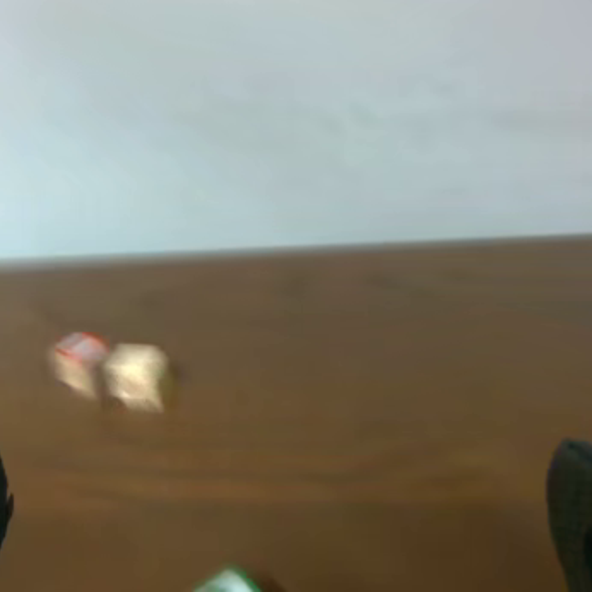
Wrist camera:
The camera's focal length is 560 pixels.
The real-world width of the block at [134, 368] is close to 47 mm.
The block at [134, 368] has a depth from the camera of 395 mm.
